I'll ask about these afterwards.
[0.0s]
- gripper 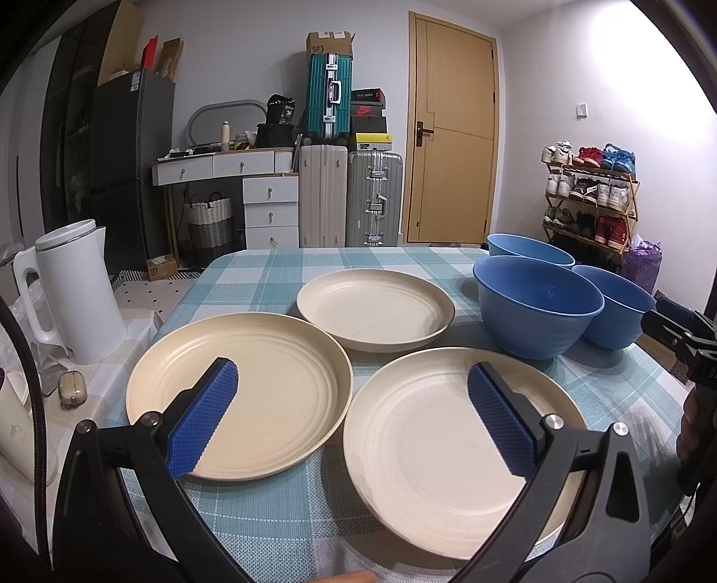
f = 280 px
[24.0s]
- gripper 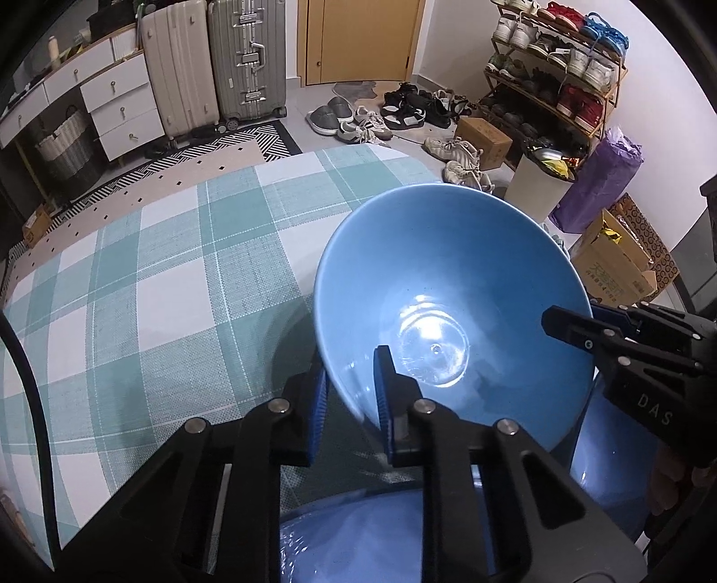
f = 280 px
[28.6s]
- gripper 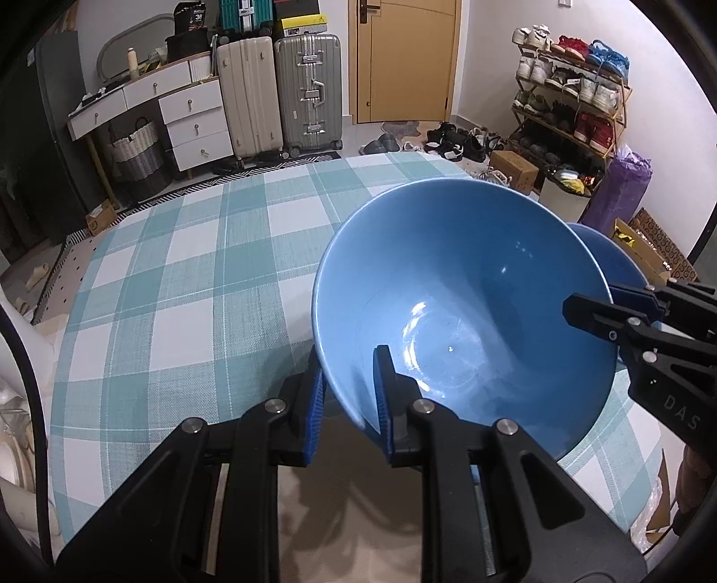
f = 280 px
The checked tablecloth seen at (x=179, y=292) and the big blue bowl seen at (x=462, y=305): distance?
28.7 centimetres.
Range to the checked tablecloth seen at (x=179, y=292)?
26.8 centimetres.
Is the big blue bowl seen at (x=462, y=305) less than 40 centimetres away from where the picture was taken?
Yes.
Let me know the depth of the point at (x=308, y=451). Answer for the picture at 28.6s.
6.4 centimetres.
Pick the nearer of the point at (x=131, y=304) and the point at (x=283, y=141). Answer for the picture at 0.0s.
The point at (x=131, y=304).
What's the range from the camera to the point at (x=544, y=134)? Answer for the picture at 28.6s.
114.9 centimetres.
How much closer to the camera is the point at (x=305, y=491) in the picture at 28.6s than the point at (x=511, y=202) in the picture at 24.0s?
80.4 centimetres.
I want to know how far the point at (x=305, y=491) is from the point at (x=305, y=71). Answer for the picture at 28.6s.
154.6 centimetres.
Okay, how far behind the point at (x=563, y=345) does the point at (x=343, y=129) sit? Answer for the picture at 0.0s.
129.1 centimetres.
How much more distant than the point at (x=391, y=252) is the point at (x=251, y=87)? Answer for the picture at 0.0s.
96.9 centimetres.
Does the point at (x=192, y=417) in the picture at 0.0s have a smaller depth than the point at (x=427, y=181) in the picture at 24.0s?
Yes.
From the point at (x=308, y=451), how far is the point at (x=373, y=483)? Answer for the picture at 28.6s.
12.6 centimetres.
